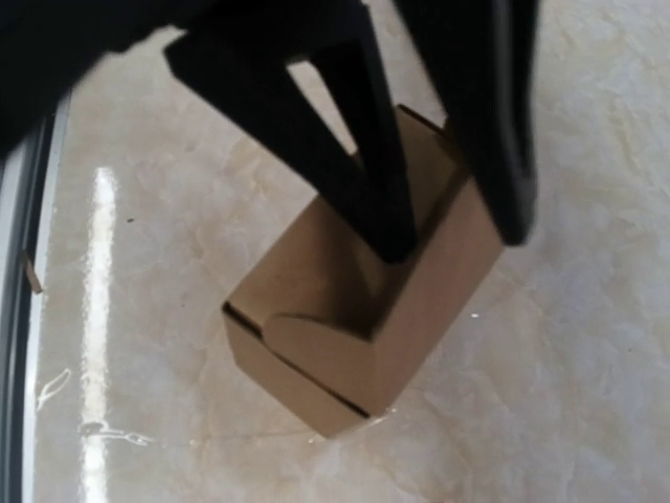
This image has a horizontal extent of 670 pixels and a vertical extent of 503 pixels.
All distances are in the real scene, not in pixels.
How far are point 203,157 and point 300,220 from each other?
0.143m

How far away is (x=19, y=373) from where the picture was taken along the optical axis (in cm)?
25.7

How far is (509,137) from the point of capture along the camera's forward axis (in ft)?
0.344

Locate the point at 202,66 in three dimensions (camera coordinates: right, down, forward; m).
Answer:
(-0.028, -0.041, 0.113)

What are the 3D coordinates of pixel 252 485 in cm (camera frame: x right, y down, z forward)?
(-3.7, 11.3, 24.5)

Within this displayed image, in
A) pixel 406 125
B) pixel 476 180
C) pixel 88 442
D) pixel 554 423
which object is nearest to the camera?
pixel 476 180

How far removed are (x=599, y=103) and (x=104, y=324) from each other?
361mm

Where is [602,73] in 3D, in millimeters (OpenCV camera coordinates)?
(209, -137, 373)

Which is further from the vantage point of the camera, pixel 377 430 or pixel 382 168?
pixel 377 430

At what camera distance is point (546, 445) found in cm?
26.6

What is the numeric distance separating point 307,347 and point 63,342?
175 millimetres

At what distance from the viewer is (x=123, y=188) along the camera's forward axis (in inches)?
11.63

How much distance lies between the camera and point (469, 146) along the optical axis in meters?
0.104

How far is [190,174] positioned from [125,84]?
0.083m

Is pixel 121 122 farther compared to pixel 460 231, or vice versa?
pixel 121 122

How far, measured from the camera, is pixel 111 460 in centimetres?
24.2

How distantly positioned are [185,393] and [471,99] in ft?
0.703

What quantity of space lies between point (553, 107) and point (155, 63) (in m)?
0.273

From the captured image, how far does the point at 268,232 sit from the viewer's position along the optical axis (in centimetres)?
29.5

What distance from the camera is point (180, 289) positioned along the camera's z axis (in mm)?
277

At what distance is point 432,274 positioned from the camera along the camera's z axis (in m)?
0.141

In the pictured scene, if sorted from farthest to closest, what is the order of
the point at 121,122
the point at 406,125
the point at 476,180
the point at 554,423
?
1. the point at 121,122
2. the point at 554,423
3. the point at 406,125
4. the point at 476,180

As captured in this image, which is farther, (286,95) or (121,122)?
(121,122)
